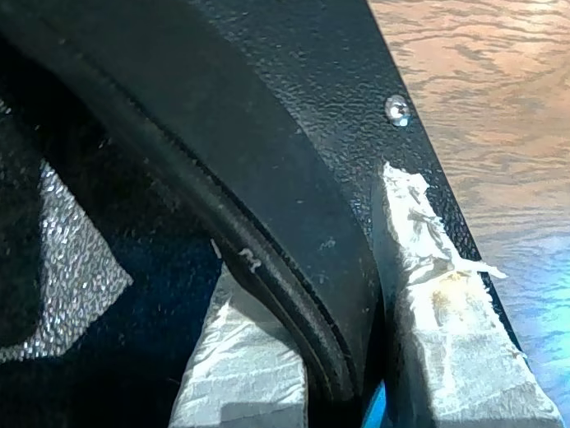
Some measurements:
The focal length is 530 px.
camera-to-pixel (558,319) distance: 61.2 centimeters
measured distance pixel (556,135) to pixel (538,6): 13.9 centimeters
estimated depth of pixel (538,6): 55.7 centimeters
pixel (554,297) to pixel (558,319) straight line: 2.8 centimeters
camera depth of pixel (443,89): 51.4 centimeters
distance camera to pixel (556,135): 58.3 centimeters
pixel (541,190) depth: 58.0 centimeters
3D distance between pixel (463,161) and pixel (443,89): 7.5 centimeters
